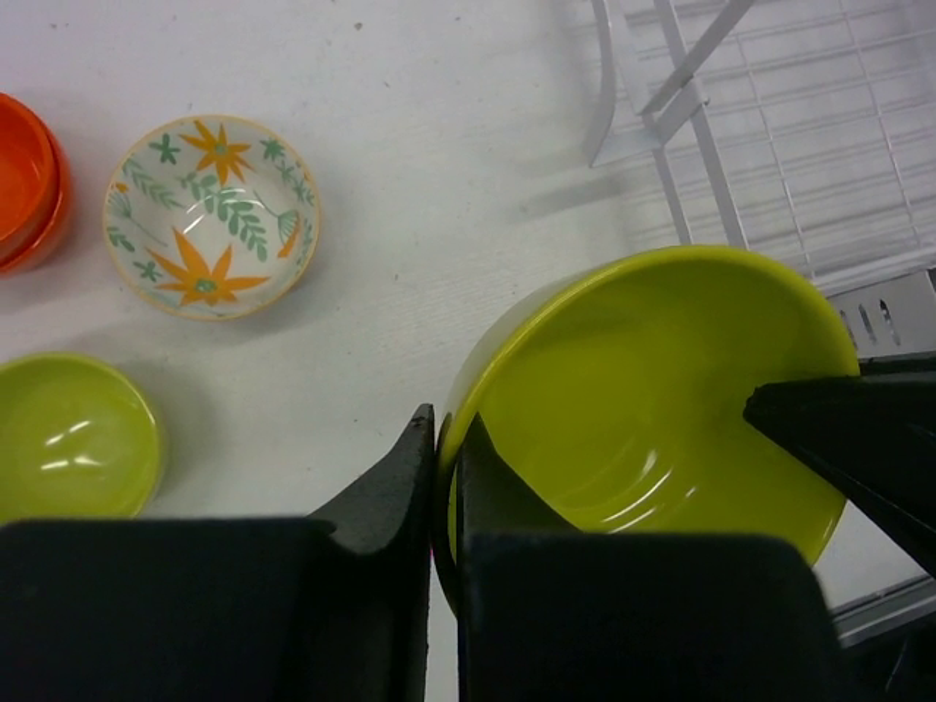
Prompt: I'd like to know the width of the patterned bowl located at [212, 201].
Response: 0.119 metres

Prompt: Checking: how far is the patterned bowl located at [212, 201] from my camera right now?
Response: 0.366 metres

